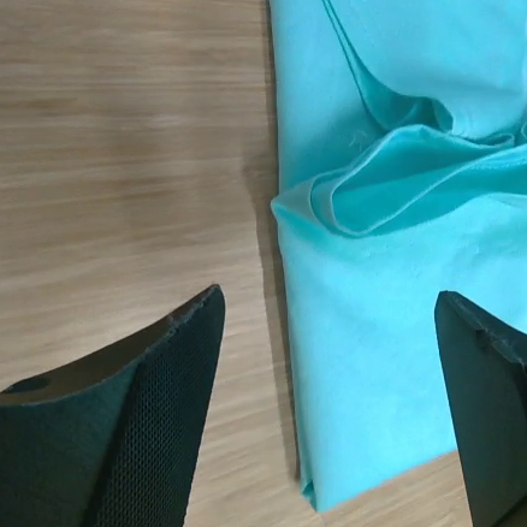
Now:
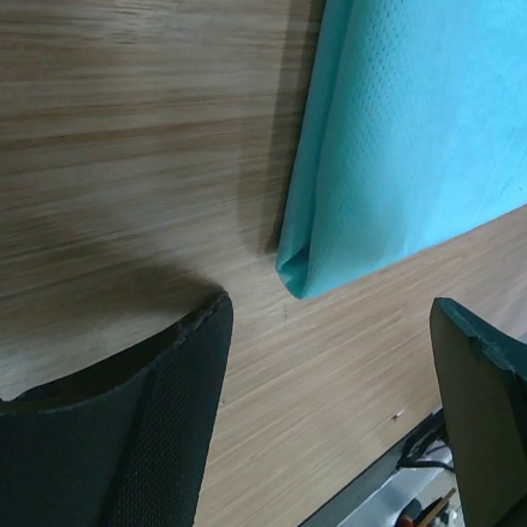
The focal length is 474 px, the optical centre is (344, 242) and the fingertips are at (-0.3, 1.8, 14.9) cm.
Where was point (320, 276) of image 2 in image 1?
[325, 486]
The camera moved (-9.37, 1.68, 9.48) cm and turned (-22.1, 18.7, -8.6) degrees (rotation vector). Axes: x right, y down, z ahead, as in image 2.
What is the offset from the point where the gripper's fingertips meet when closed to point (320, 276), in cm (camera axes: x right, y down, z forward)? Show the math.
Same point in image 1: (325, 486)
Lens distortion: small
Corrected for the turn = (325, 486) rotated by (22.1, -18.7, 8.6) degrees = (150, 277)
Shift in x = 150 − 320 = -170 px
Pixels from centre = 150 − 344 = -194 px
Depth = (focal length × move right − pixels from centre × move ahead) / shift = (474 × (-9.37) − (-194) × 9.48) / (-170) = (-4441.38 − (-1839.12)) / (-170) = -2602.26 / (-170) = 15.3 cm
Right of the camera = (x − centre x) × depth / focal length = (320 − 344) × 15.3 / 474 = -0.8 cm
Down from the camera = (y − centre y) × depth / focal length = (276 − 242) × 15.3 / 474 = 1.1 cm
From the fingertips = (right, down, depth) − fingertips = (-0.8, 1.1, 15.3) − (-0.3, 1.8, 14.9) = (-0.5, -0.7, 0.4) cm
Is that point where the fingertips would close? maybe
